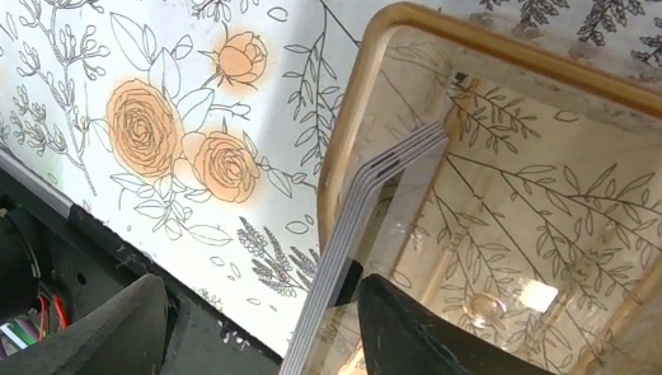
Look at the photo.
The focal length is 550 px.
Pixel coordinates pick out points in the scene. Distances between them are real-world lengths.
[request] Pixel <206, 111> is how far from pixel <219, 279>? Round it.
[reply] 3 inches
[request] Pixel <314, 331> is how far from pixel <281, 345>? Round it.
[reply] 3 inches
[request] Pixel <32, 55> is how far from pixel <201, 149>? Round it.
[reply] 4 inches
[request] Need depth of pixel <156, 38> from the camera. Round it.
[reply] 8 inches
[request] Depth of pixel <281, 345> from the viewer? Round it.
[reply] 8 inches
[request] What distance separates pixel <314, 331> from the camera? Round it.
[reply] 5 inches
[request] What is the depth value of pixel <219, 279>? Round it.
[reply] 9 inches
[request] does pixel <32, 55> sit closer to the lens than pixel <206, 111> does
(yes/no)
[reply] no
